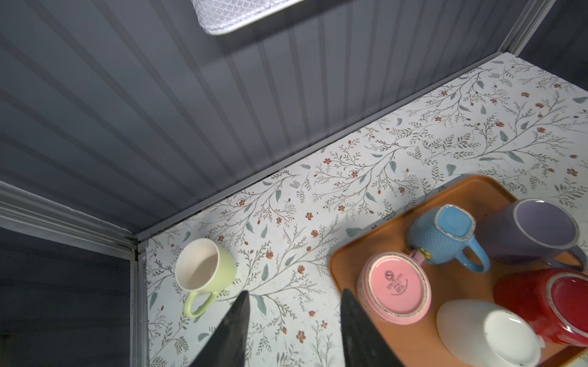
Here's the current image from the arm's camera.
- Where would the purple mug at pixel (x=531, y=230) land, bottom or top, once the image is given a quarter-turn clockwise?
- Bottom.
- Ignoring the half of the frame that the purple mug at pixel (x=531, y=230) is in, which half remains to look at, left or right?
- Left.
